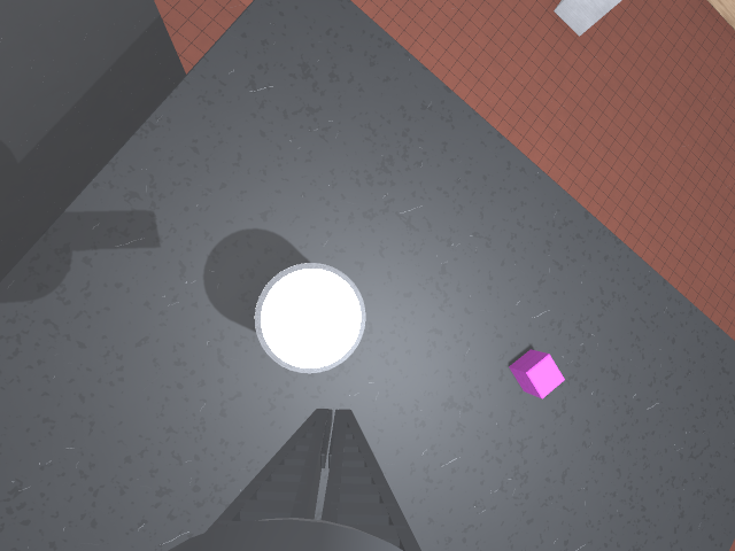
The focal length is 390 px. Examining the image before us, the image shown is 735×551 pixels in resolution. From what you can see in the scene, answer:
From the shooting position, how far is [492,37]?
4.388 feet

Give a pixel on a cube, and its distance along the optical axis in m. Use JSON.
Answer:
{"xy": [536, 373], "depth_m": 0.378}

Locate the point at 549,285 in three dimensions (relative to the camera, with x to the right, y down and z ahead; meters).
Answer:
(0.199, 0.011, 0.421)

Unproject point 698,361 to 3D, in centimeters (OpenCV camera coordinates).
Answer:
(39.7, 10.3, 46.2)

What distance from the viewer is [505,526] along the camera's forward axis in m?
0.399

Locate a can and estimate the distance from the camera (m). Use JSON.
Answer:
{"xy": [310, 318], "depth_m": 0.254}

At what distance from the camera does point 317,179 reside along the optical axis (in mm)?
370

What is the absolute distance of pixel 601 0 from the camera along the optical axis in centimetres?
127.3

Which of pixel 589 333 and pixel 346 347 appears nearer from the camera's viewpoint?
pixel 346 347

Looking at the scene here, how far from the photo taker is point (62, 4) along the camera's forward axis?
1.781 feet

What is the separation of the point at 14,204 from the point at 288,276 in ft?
2.521

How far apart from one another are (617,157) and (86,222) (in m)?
1.656

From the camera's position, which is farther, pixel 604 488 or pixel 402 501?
pixel 604 488

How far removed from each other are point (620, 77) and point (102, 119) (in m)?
1.688

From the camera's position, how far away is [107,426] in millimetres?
323

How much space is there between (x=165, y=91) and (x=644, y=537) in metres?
1.154

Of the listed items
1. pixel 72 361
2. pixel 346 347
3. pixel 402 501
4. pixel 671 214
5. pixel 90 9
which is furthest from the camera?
pixel 671 214

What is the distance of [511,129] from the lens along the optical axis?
52.79 inches

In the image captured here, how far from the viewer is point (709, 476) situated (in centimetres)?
45.9
